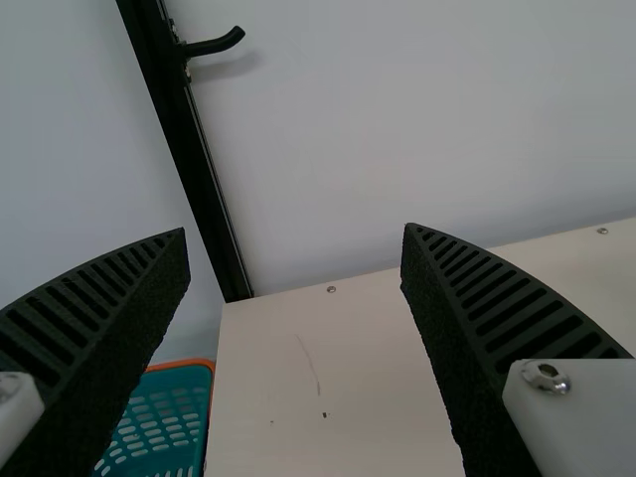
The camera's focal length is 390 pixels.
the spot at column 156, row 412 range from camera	23.2 in
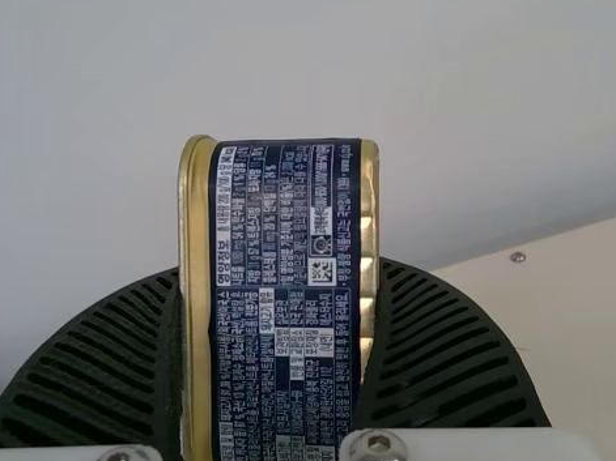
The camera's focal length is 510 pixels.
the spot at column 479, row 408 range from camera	3.1 in
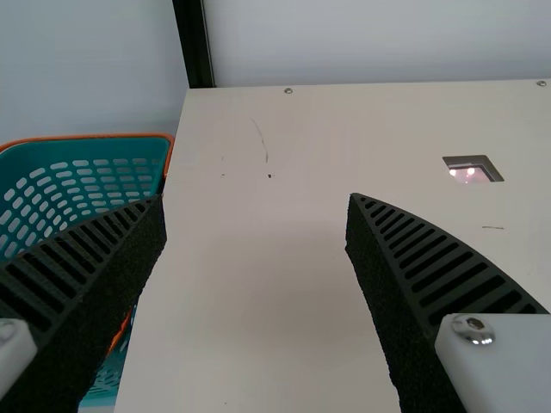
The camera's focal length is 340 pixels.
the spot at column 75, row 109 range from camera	24.5 in
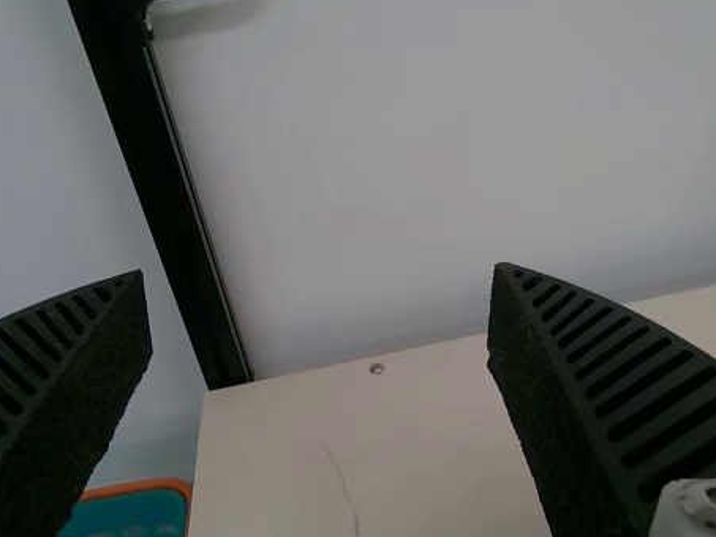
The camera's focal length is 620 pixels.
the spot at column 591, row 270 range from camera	25.2 in
